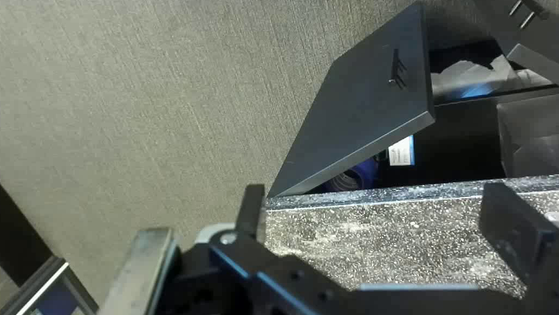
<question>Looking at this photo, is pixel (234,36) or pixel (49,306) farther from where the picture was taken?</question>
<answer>Pixel (49,306) is more distant.</answer>
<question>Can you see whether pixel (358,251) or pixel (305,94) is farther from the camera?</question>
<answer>Pixel (305,94) lies farther out.</answer>
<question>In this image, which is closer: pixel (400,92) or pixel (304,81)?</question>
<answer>pixel (400,92)</answer>
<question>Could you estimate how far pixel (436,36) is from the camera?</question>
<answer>I'd say 1.23 metres.</answer>
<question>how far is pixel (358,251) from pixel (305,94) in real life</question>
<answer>My estimate is 0.93 metres.</answer>
